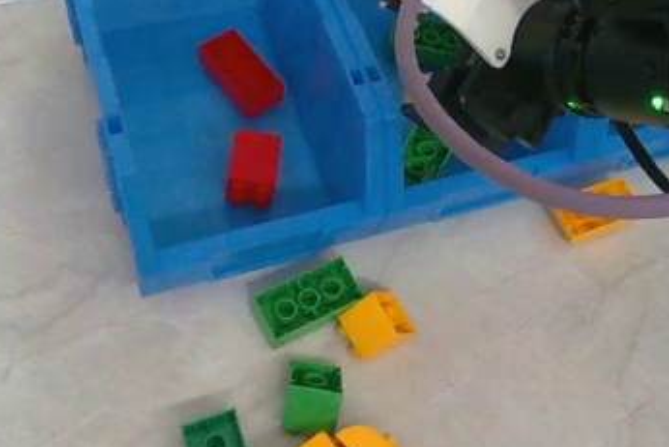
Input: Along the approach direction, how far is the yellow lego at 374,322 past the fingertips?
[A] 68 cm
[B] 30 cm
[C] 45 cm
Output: B
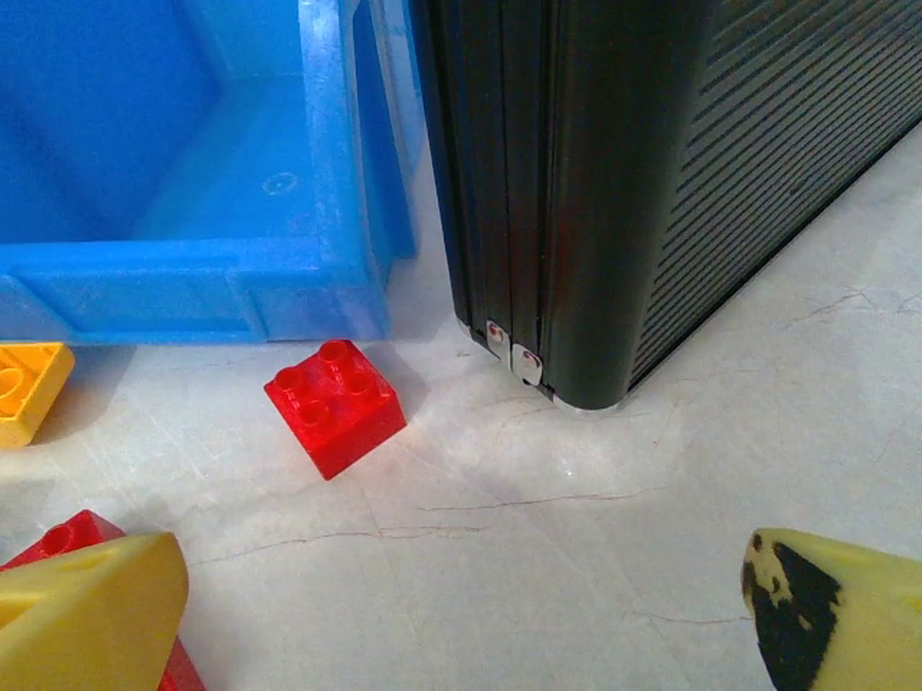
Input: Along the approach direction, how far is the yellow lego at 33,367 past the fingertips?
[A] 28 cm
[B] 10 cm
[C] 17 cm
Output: B
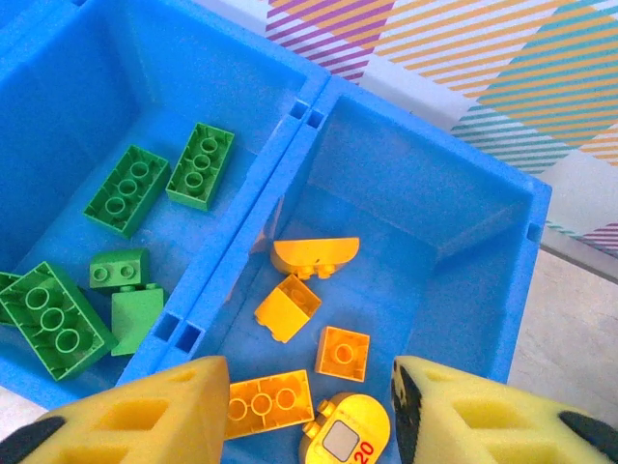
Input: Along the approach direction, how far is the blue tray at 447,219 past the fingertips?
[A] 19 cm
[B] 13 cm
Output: A
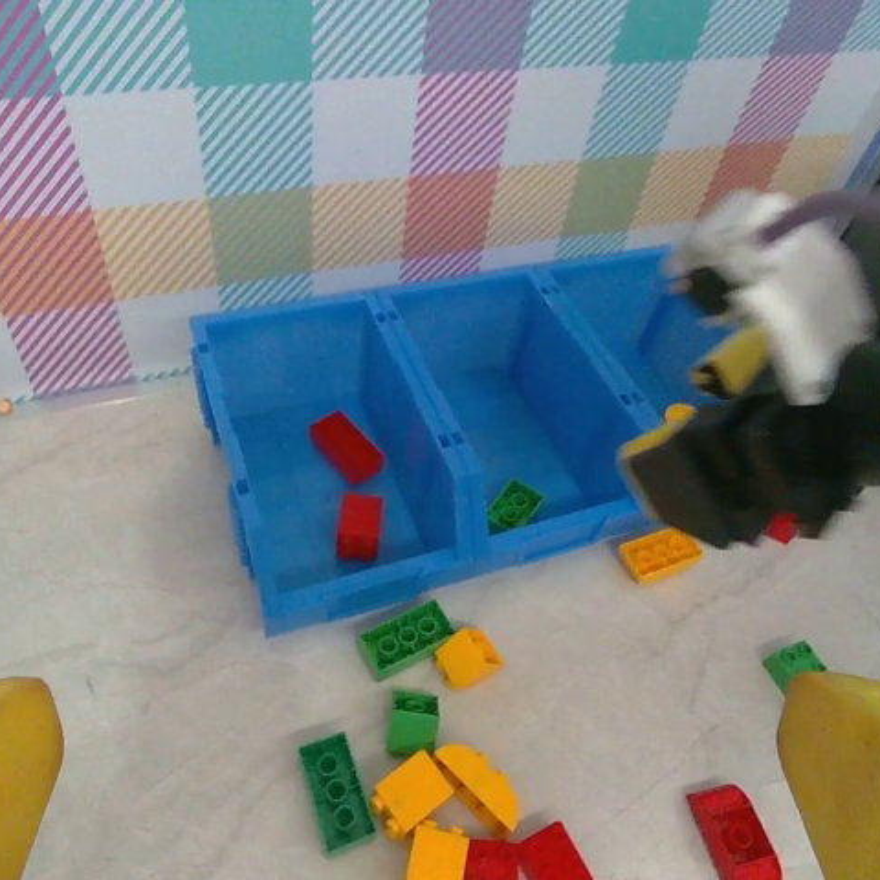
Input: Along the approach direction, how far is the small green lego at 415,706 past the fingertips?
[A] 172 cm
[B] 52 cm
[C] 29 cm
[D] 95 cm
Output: C
